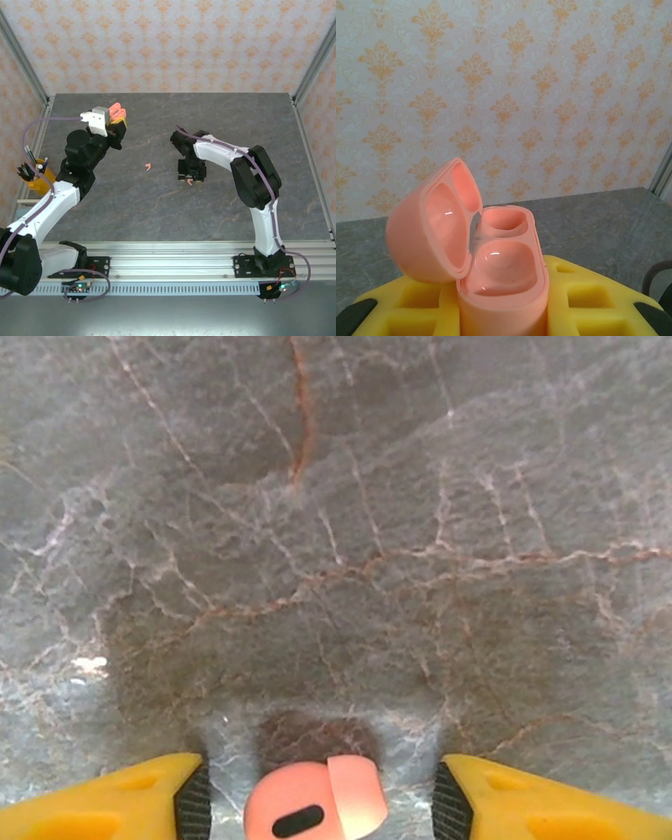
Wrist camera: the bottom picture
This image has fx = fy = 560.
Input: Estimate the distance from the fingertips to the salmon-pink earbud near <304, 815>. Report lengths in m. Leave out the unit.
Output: 0.012
